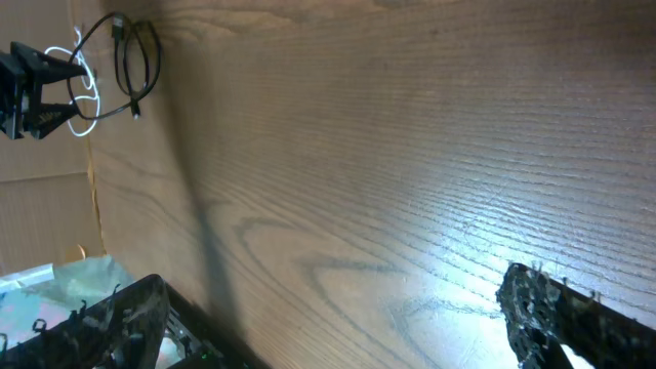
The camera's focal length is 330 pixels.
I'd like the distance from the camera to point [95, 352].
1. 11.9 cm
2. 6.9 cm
2. 6.9 cm

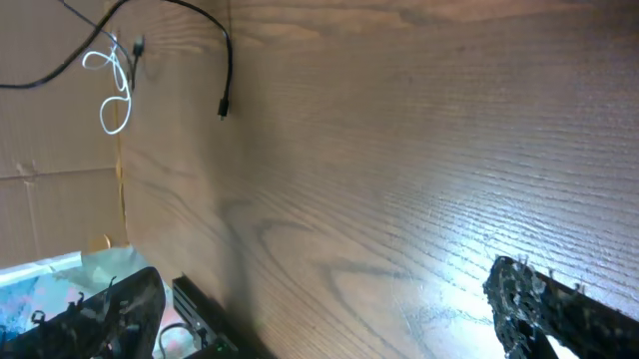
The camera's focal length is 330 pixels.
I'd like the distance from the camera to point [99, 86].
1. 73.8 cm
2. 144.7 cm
1. 73.8 cm

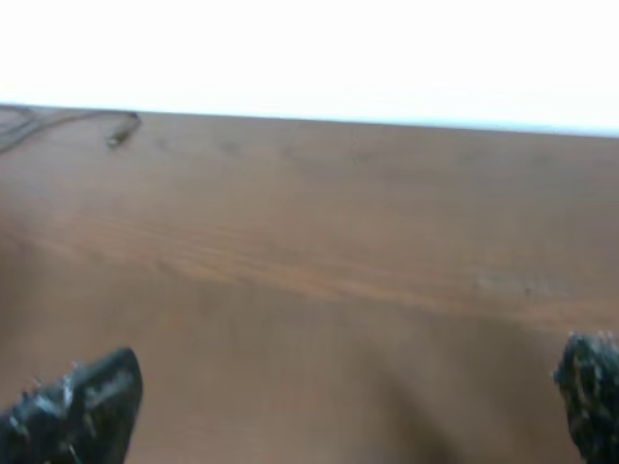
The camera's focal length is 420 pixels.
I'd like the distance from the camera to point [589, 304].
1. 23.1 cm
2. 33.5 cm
2. 33.5 cm

